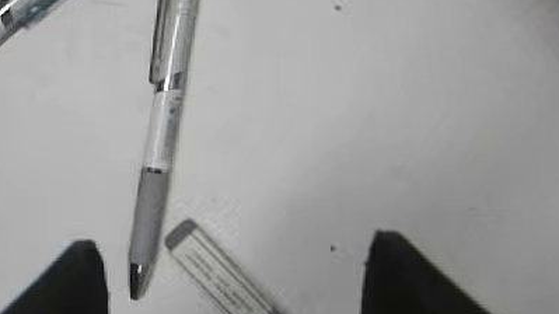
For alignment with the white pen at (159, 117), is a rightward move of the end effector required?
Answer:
Nope
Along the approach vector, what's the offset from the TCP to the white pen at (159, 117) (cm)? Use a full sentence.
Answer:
The gripper's remaining advance to be level with the white pen at (159, 117) is 15.4 centimeters.
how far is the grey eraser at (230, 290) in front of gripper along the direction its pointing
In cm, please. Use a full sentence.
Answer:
Counting only the direction the gripper points, the grey eraser at (230, 290) is ahead of the jaw tips by 12.1 centimeters.
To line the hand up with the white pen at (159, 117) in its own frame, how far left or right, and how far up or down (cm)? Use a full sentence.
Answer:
To line the gripper up with the white pen at (159, 117) in its own frame, it should move 2.8 centimeters to the left and 2.8 centimeters down.
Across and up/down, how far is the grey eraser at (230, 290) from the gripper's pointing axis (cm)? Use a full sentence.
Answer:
Aligning the claw with the grey eraser at (230, 290) in the gripper's frame takes 0.1 centimeters to the left and 8.9 centimeters down.
